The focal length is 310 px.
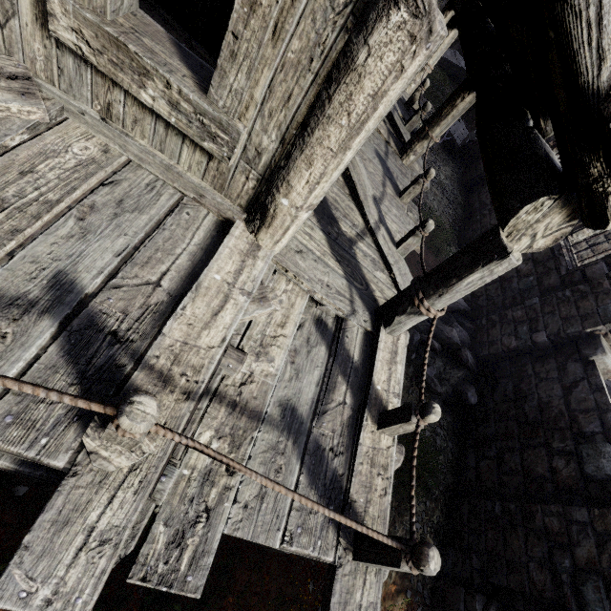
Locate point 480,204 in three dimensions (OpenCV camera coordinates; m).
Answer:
(7.42, -4.27, 12.94)

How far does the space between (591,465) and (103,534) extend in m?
7.26

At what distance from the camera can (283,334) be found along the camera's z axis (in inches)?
127

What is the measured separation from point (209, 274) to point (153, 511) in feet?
5.91

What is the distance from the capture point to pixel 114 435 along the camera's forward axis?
1.66 meters

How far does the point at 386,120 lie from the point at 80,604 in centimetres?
869

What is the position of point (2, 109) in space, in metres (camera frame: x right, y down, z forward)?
(-2.16, -1.40, 2.17)

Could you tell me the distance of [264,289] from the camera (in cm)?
304

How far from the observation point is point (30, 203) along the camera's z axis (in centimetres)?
218

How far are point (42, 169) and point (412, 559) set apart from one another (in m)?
3.98

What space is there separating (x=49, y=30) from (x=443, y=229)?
10.6m

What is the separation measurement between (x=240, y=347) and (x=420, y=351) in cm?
614

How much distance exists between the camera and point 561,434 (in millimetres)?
5977

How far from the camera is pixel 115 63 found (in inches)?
83.5

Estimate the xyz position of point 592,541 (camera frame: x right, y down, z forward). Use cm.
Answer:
(435, 359, 464)

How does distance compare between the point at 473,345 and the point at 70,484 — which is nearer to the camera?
the point at 70,484

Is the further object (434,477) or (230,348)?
(434,477)

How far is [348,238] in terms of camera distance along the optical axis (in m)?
4.42

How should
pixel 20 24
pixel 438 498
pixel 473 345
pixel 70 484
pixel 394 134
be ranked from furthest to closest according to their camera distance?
pixel 473 345 → pixel 394 134 → pixel 438 498 → pixel 20 24 → pixel 70 484

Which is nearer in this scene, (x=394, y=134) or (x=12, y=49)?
(x=12, y=49)

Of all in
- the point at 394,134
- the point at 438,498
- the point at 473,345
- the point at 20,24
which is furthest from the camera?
the point at 473,345

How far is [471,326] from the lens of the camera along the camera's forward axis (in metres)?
8.80

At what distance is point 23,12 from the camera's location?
2105 mm
